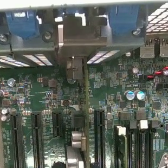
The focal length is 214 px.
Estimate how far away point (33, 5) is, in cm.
5.7
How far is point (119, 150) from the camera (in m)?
0.20
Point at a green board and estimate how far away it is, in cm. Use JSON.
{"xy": [29, 94], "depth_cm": 21.0}
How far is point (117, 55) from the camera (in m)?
0.14
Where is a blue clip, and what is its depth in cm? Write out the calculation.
Pixel: (23, 23)
Opposite edges: (8, 26), (38, 23)
Size in the image = √((38 − 8)² + (26 − 23)²) = 30 px
True size ≈ 1.2 cm
Distance = focal length × true size / size in the image = 214 × 1.2 / 30 = 8.6 cm
